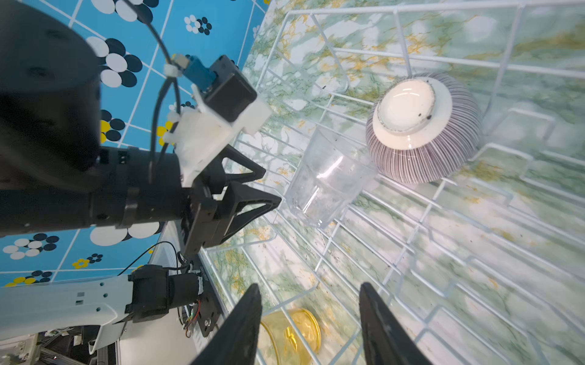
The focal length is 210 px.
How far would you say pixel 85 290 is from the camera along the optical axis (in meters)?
0.32

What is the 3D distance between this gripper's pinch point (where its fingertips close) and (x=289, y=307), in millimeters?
271

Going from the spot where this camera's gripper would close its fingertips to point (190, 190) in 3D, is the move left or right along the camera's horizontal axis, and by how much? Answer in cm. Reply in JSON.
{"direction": "left", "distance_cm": 9.8}

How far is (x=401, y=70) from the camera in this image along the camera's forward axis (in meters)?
0.28

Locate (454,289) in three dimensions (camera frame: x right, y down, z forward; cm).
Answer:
(14.5, 10.6, 20.6)

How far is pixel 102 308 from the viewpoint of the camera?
12.84 inches

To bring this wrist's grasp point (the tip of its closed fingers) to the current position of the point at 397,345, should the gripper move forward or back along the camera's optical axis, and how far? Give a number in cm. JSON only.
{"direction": "back", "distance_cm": 3.8}

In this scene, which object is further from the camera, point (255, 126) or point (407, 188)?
point (407, 188)

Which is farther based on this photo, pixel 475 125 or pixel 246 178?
pixel 246 178

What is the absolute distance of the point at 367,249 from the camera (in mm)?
265

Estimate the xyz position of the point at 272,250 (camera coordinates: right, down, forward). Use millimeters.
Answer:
(-65, 124, 366)

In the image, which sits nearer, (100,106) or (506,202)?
(100,106)

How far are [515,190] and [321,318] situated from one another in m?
0.27

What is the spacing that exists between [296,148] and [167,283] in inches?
14.59

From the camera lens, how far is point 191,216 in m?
0.17

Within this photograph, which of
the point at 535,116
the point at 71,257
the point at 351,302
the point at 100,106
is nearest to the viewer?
the point at 100,106

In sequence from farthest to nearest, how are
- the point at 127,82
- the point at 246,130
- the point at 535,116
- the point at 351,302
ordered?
1. the point at 127,82
2. the point at 351,302
3. the point at 535,116
4. the point at 246,130

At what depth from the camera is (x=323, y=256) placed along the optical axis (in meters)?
0.30

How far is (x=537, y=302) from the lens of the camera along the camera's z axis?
0.561 feet

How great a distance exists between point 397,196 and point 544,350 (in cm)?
16.4

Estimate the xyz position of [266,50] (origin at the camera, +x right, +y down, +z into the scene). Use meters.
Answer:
(-0.107, -0.297, 0.508)

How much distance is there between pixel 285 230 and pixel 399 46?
12.63 inches

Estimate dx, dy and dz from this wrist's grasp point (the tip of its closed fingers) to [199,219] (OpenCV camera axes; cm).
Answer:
(-8.6, -1.9, 6.7)

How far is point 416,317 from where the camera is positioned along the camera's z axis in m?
0.22

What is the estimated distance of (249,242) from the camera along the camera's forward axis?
0.41m

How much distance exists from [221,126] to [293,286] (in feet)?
0.88

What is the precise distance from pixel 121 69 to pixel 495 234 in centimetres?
73.9
